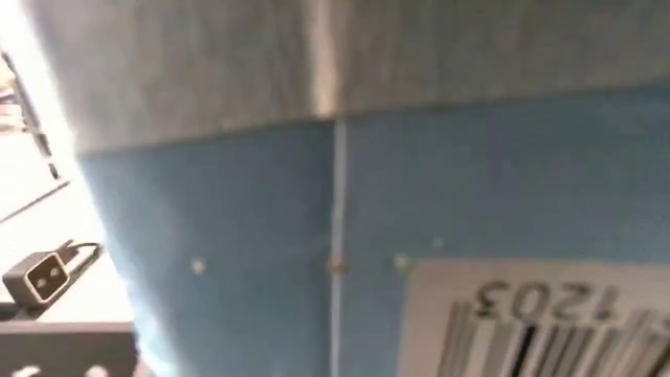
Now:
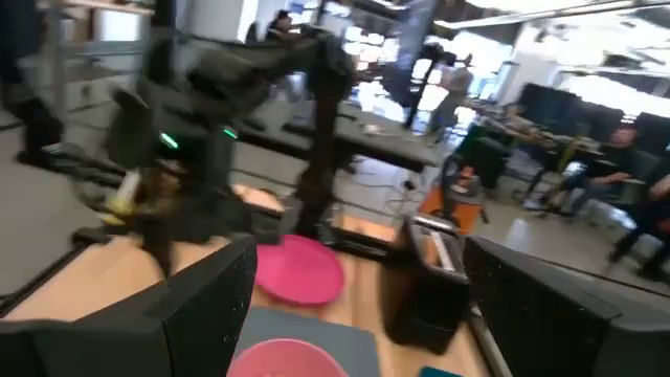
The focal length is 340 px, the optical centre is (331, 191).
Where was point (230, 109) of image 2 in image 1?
out of view
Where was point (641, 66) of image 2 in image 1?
out of view
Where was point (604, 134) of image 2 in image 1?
out of view
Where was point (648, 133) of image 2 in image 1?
out of view
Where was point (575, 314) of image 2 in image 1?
on the gripper
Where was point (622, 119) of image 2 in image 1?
out of view
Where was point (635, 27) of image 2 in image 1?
out of view
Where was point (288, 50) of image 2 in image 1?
out of view
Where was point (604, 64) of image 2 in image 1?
out of view
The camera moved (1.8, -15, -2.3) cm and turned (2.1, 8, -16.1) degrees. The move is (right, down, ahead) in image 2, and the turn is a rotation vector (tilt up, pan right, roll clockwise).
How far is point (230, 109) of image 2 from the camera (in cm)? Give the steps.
Match in image 1: out of view, so can't triangulate
Depth ≈ 33.4 cm
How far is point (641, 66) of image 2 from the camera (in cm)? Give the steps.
Match in image 1: out of view, so can't triangulate
Depth ≈ 405.7 cm
